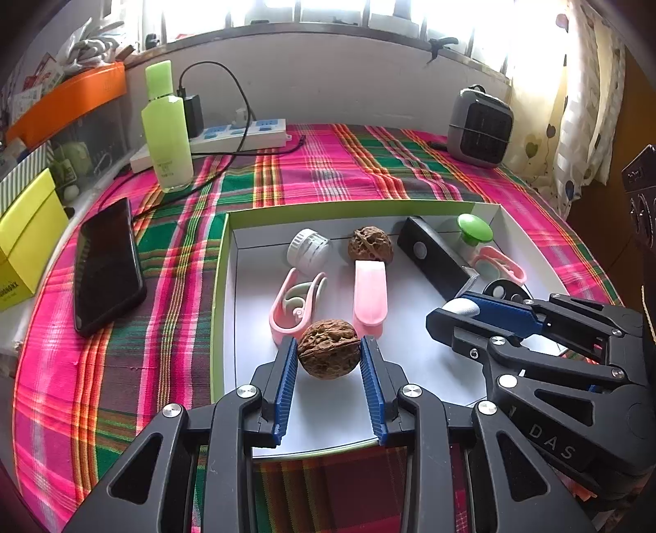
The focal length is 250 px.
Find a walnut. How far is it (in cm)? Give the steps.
Position in the image: (329, 347)
Opposite edges: (327, 319), (329, 379)
Size in the image = √((329 - 327)² + (379 - 319)²) = 60 px
Real size ≈ 2.8 cm
Distance = focal length · real size / size in the image = 250 · 2.8 / 60 = 11.7 cm
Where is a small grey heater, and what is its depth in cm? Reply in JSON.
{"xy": [481, 121], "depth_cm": 28.9}
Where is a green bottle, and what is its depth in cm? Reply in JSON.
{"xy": [162, 117], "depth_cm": 17.7}
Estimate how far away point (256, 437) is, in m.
0.064
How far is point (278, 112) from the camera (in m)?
0.440
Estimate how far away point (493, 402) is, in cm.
6.9
